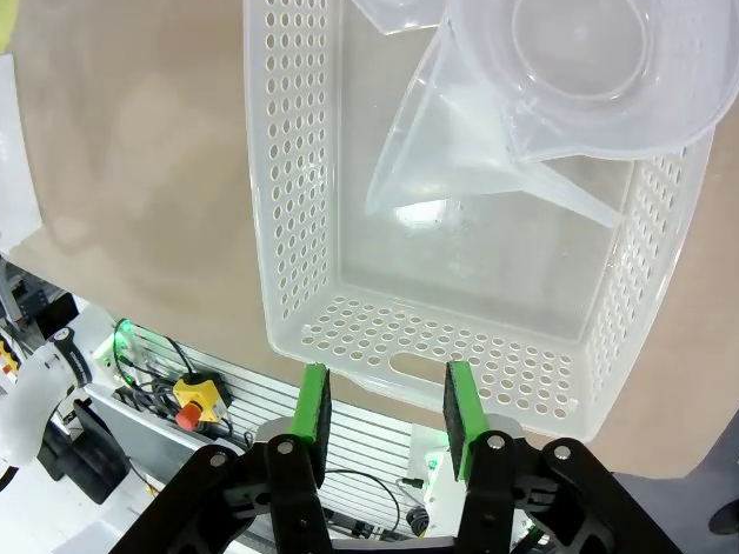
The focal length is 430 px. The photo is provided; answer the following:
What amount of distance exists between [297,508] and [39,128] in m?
0.580

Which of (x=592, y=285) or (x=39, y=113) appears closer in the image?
(x=592, y=285)

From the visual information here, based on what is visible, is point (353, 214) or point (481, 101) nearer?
point (481, 101)

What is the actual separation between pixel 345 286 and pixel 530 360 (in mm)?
147

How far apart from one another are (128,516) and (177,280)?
117.8 cm

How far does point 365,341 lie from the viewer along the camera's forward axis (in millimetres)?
280

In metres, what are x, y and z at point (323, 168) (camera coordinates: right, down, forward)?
(-0.030, -0.070, 0.269)

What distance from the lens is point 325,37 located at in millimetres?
227

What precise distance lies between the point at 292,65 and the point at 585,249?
20.5 centimetres

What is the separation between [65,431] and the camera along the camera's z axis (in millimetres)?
2072

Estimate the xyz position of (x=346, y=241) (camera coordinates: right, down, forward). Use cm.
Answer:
(-1.7, -2.6, 31.1)

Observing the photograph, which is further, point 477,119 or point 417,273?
point 417,273

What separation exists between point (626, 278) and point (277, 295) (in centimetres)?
20.8

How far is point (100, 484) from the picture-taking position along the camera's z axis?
205.6 centimetres

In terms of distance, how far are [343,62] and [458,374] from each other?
8.17 inches

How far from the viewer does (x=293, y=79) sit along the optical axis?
215 millimetres

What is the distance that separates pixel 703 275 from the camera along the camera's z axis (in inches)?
8.45

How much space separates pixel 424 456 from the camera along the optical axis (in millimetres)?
581

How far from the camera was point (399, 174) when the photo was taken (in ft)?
0.887

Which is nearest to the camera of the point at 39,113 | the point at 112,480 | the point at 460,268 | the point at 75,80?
the point at 460,268

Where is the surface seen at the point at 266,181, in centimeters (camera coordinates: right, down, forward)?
(-5.6, -5.2, 22.4)

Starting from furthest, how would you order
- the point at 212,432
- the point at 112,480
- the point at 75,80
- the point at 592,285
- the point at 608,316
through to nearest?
the point at 112,480 → the point at 212,432 → the point at 75,80 → the point at 592,285 → the point at 608,316

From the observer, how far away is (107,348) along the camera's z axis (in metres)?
0.750
